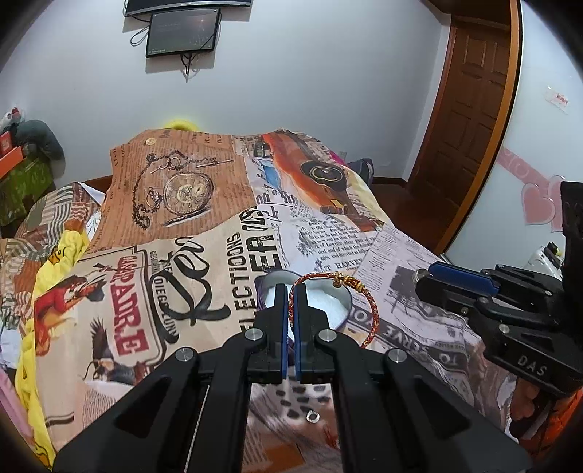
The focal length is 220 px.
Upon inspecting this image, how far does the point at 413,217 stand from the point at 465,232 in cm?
76.6

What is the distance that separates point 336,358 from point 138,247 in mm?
447

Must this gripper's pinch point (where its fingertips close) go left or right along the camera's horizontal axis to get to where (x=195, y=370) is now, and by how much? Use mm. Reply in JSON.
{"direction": "left", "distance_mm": 33}

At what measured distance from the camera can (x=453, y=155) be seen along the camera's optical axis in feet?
4.875

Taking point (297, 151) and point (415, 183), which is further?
point (415, 183)

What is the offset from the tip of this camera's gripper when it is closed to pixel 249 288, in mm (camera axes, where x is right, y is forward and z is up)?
(-51, 128, -29)

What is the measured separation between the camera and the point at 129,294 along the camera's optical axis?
212mm

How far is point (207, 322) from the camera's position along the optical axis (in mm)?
208

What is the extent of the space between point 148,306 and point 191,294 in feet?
0.196

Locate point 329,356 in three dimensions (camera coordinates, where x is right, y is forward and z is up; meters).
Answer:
(0.013, 0.070, -0.043)

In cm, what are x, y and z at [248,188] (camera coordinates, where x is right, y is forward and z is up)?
(-10.1, 50.1, 10.5)

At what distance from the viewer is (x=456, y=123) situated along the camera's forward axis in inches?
53.73

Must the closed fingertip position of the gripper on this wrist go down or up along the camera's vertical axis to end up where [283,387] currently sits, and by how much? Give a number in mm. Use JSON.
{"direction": "down", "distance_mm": 101}

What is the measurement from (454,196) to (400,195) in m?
0.571

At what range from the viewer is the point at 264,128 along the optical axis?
4.468 feet

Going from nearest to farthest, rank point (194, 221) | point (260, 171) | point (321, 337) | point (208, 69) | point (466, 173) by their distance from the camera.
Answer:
point (321, 337), point (194, 221), point (260, 171), point (208, 69), point (466, 173)

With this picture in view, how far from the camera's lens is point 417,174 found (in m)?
1.933

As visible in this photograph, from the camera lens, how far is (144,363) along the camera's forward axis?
162mm

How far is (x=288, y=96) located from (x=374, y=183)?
1.213 metres

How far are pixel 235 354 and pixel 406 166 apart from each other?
2.446 metres

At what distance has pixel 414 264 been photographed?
0.319 metres

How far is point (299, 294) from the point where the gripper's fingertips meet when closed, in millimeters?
24

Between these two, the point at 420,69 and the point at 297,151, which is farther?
the point at 420,69

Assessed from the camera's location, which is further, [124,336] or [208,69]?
[208,69]

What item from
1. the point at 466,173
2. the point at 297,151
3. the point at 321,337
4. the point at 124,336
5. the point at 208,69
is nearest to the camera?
the point at 321,337

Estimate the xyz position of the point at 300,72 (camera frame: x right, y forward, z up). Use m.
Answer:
(0.052, 1.166, 1.036)

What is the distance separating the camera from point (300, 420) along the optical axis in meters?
0.139
